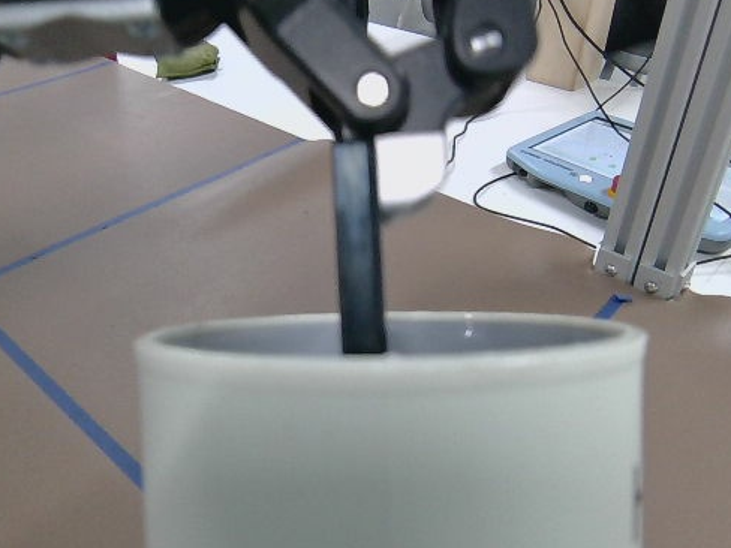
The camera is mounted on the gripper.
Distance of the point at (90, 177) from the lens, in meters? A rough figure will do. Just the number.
0.71
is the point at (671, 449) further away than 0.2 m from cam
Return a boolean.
true
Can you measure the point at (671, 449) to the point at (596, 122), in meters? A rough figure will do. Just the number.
0.69
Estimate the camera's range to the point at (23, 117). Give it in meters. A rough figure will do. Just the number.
0.84
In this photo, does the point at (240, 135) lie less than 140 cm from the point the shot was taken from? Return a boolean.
true
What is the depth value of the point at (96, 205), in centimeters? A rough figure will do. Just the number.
66
